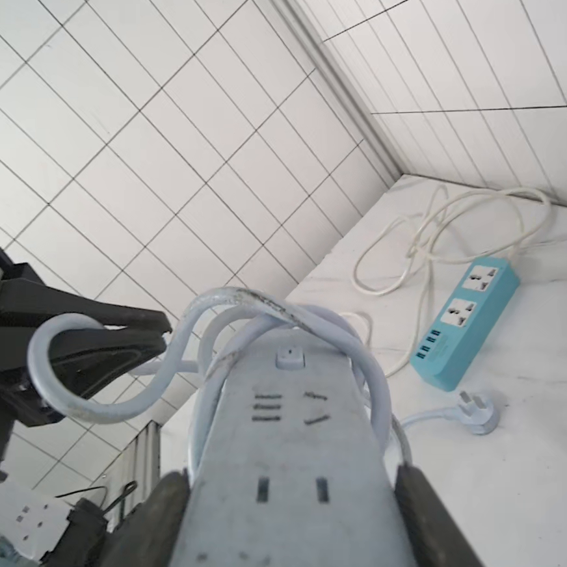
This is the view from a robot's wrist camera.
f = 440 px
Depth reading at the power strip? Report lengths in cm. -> 49.8
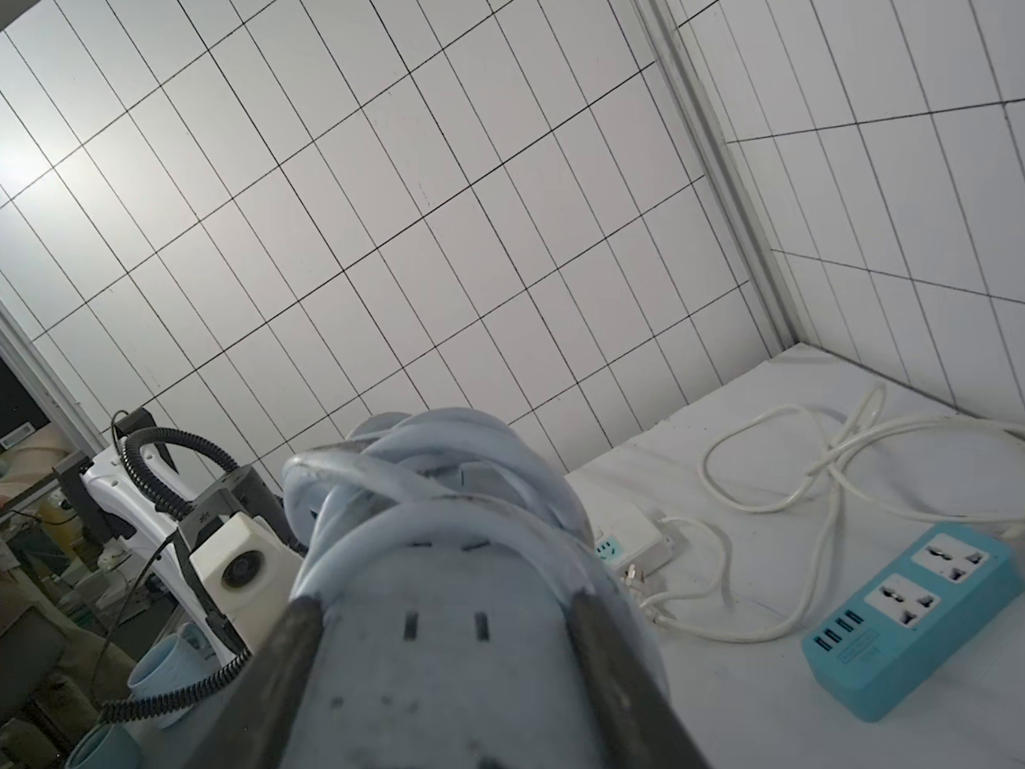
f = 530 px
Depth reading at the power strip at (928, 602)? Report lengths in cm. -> 38.5
